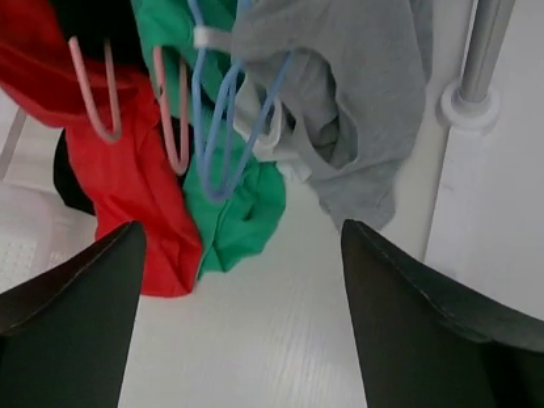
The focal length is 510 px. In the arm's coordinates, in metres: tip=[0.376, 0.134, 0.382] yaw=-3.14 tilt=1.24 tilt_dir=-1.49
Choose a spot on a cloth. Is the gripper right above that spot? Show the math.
Cloth: at (236, 227)
Spot straight below the gripper: (326, 324)
Error right in the picture ≈ -0.079 m
Error up in the picture ≈ 0.088 m
Picture right, in the arm's axes = (cos(yaw), sin(yaw)) = (cos(-3.14), sin(-3.14)) = (-1.000, -0.002)
Picture up, in the arm's axes = (-sin(yaw), cos(yaw)) = (0.002, -1.000)
Move = error right × picture right + error up × picture up = -0.079 × (-1.000, -0.002) + 0.088 × (0.002, -1.000) = (0.079, -0.088) m
New position = tip + move = (0.376, 0.134) + (0.079, -0.088) = (0.455, 0.046) m
Length of the move = √(0.079² + (-0.088)²) = 0.118 m
Lined up (within 0.02 m)? 0.118 ≥ 0.02, so no
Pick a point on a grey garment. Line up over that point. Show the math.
Grey garment: at (353, 9)
Spot straight below the gripper: (326, 324)
Error right in the picture ≈ 0.042 m
Error up in the picture ≈ 0.182 m
Picture right, in the arm's axes = (cos(yaw), sin(yaw)) = (cos(-3.14), sin(-3.14)) = (-1.000, -0.002)
Picture up, in the arm's axes = (-sin(yaw), cos(yaw)) = (0.002, -1.000)
Move = error right × picture right + error up × picture up = 0.042 × (-1.000, -0.002) + 0.182 × (0.002, -1.000) = (-0.042, -0.182) m
New position = tip + move = (0.376, 0.134) + (-0.042, -0.182) = (0.334, -0.048) m
Length of the move = √((-0.042)² + (-0.182)²) = 0.187 m
Lined up to begin with (within 0.02 m)? 0.187 ≥ 0.02, so no
